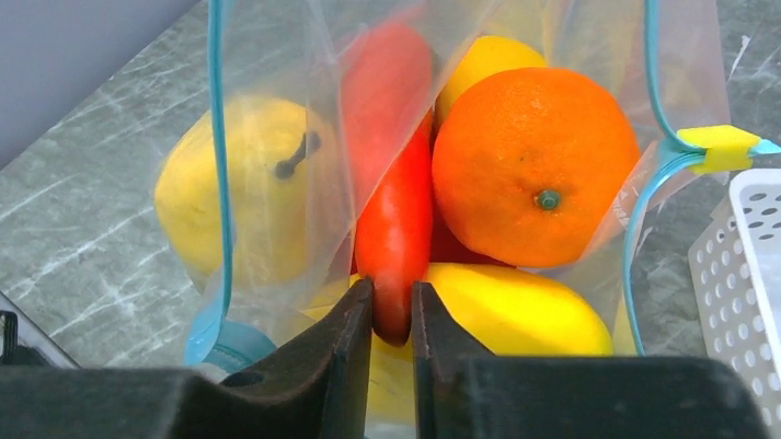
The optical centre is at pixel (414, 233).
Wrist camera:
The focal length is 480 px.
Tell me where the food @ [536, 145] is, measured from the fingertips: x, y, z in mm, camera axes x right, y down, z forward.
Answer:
(44, -46, -2)
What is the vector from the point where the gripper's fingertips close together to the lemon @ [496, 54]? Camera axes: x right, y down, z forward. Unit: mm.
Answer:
(39, -90, 41)
